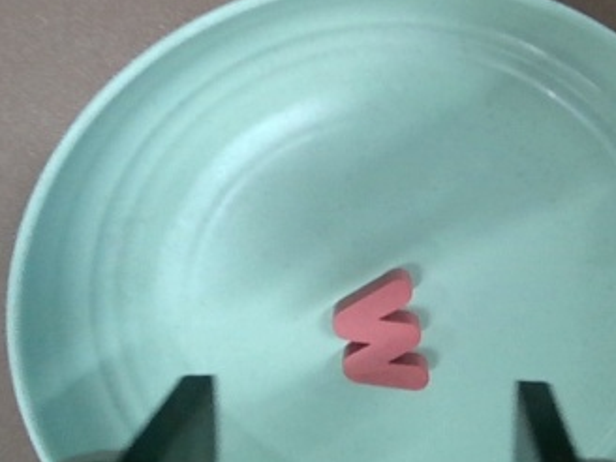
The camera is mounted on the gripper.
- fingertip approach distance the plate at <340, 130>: 4.0 cm
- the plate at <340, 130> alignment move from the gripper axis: 0.9 cm left, then 6.7 cm up
